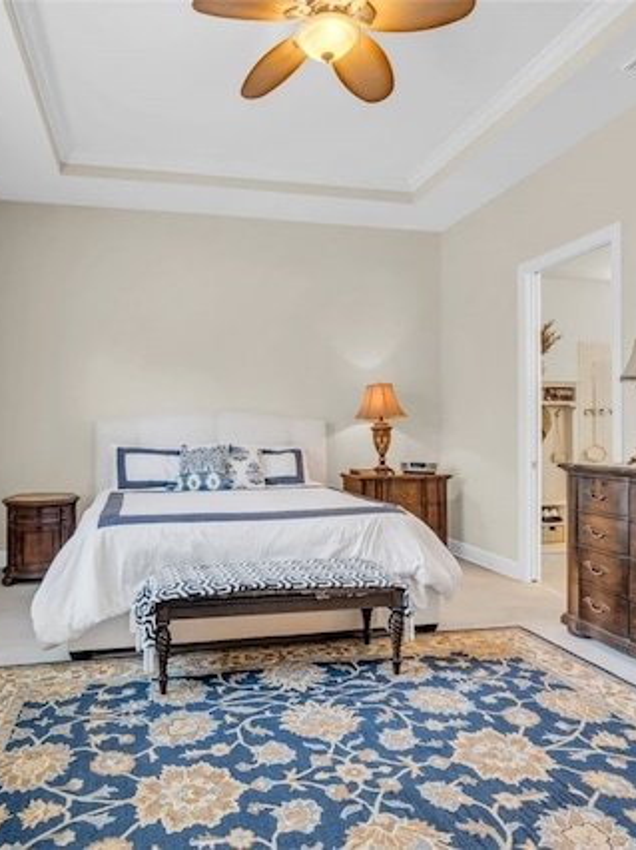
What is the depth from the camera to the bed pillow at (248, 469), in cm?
444.5
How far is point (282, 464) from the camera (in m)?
4.672
